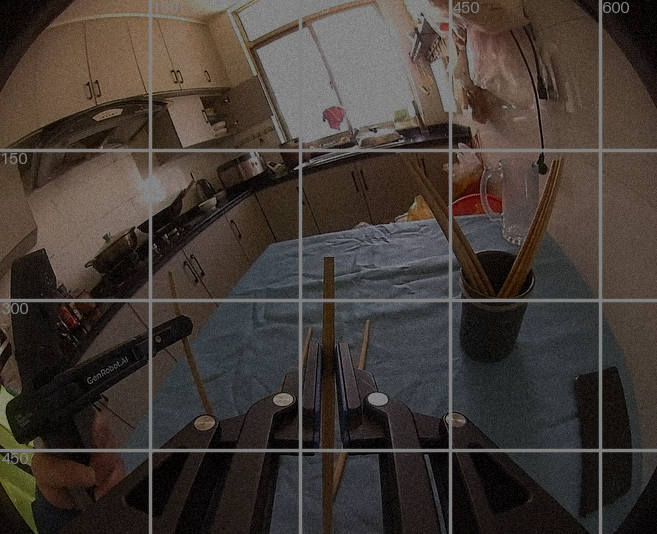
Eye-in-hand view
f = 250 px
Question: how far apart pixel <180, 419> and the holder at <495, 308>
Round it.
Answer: 42 cm

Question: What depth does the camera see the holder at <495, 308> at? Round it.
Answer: 18 cm

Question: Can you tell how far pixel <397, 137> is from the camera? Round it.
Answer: 133 cm

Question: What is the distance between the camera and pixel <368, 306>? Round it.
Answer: 38 cm

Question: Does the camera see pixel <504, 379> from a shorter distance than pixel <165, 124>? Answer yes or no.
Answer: Yes

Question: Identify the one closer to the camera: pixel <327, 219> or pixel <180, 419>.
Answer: Pixel <180, 419>

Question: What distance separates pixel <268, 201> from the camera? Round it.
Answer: 164 cm

